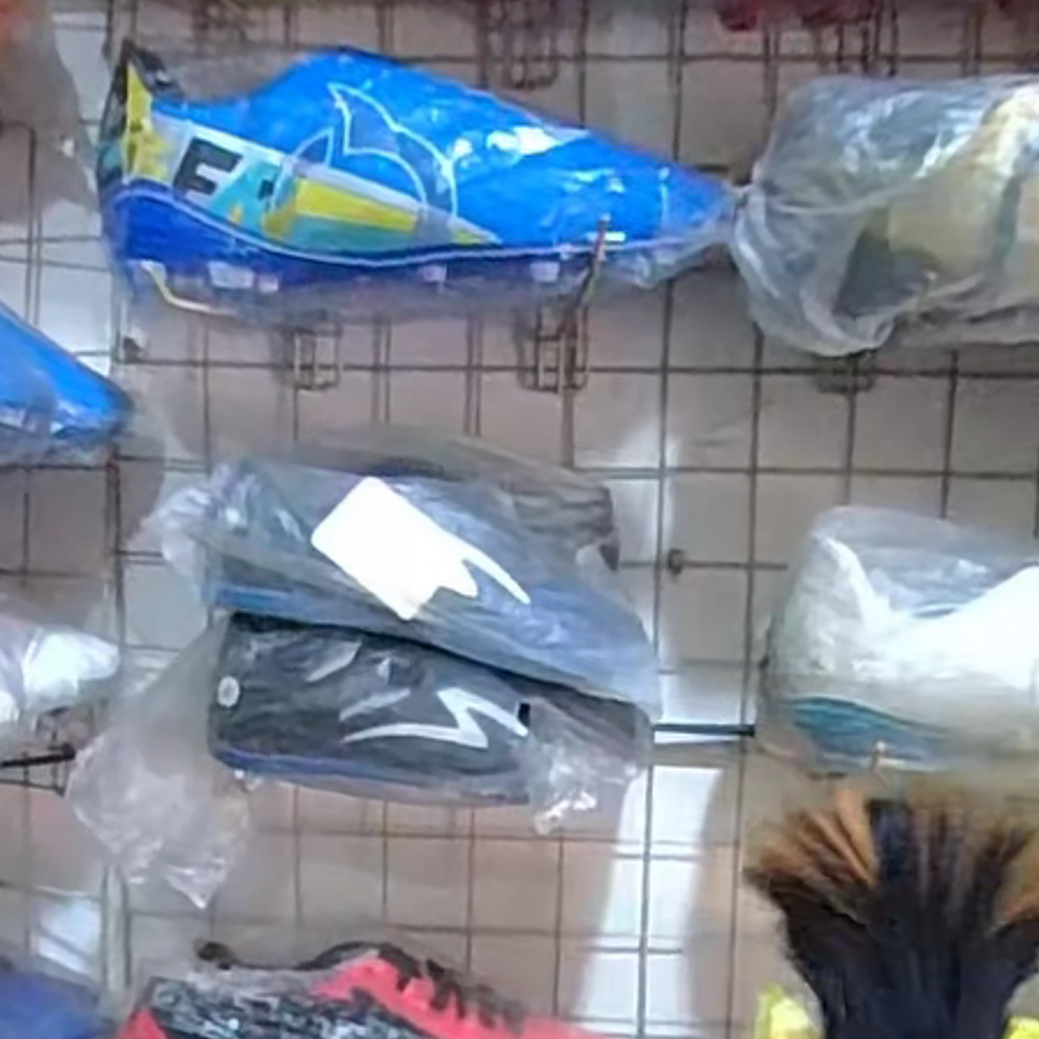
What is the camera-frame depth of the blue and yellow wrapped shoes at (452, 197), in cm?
54.5
